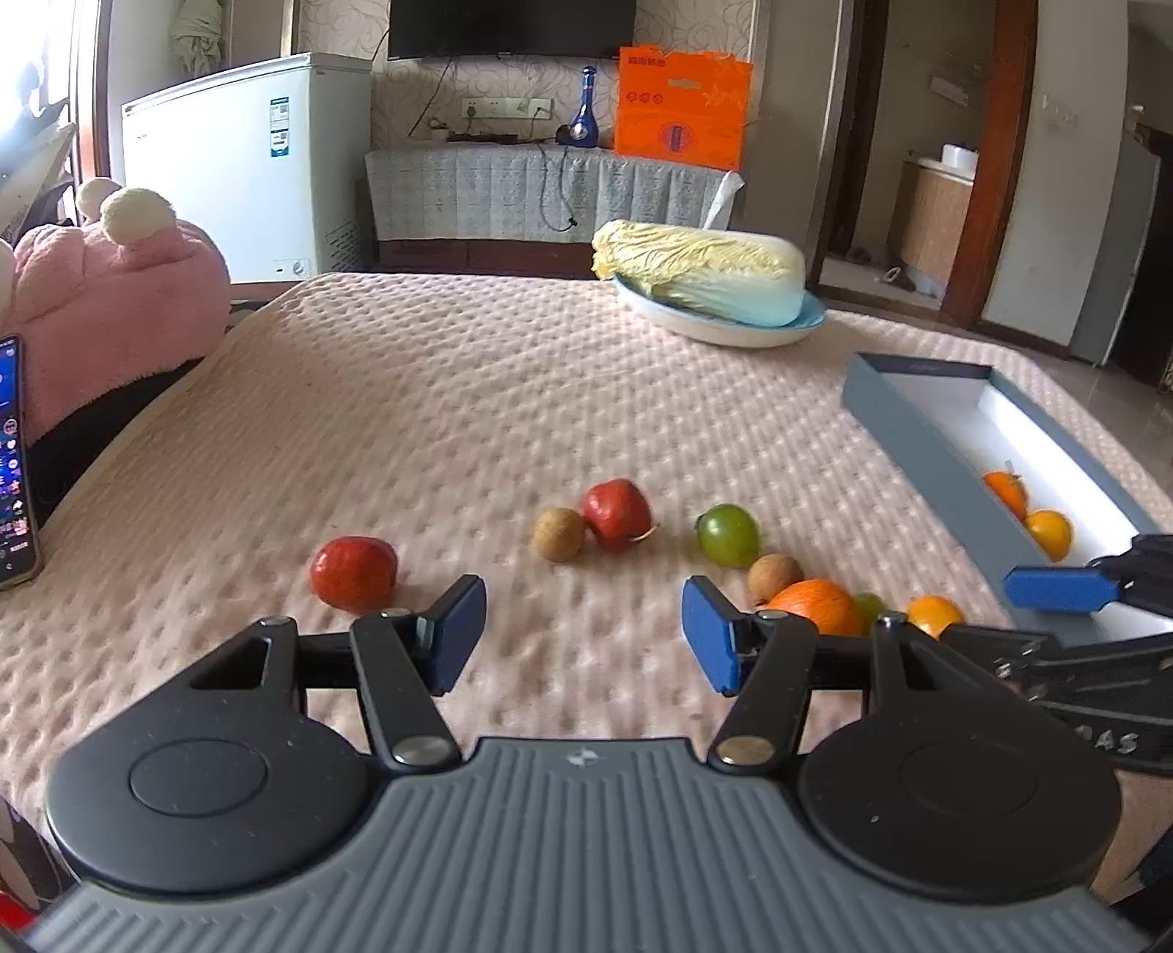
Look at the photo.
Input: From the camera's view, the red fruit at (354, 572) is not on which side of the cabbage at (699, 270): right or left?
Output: right
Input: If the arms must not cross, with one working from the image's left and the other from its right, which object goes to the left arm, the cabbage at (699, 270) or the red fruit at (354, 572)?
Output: the red fruit
